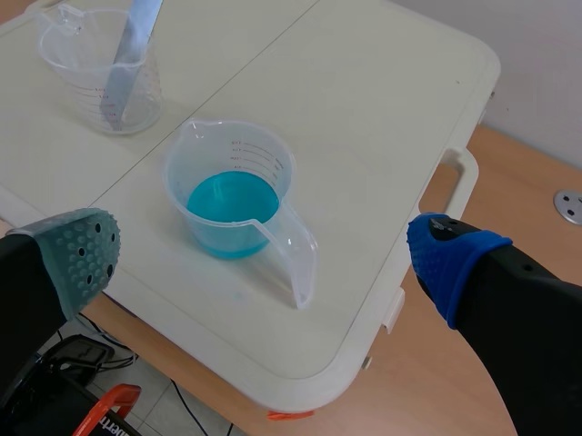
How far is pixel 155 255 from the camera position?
12.34 inches

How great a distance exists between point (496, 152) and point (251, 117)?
59.5cm

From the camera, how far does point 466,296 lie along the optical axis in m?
0.090

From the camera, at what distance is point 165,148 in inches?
14.55

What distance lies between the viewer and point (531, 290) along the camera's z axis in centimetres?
7.0

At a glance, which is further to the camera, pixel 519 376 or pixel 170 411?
pixel 170 411

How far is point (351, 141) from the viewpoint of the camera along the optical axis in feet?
1.326

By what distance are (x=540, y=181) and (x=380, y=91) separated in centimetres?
50.0

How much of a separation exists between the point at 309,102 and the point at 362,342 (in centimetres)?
27.7

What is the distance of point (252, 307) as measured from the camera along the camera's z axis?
0.994ft

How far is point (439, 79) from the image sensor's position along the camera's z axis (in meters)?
0.470

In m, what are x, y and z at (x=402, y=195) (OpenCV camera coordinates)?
(0.113, -0.022, 0.377)

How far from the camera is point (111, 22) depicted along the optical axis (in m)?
0.345

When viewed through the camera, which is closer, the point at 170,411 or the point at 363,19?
the point at 363,19

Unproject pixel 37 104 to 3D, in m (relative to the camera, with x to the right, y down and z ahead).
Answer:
(-0.276, -0.120, 0.375)

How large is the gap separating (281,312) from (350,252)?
0.287 ft

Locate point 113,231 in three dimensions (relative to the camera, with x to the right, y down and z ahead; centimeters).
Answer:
(-5.5, 0.5, 10.5)

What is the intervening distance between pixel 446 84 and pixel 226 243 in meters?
0.370

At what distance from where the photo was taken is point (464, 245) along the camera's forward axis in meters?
0.088

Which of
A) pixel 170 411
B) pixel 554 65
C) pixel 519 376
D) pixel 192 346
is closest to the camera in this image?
pixel 519 376

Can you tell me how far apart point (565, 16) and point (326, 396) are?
0.668 m

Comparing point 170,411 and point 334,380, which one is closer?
point 334,380

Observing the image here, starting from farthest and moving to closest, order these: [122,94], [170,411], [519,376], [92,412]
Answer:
[170,411], [92,412], [122,94], [519,376]
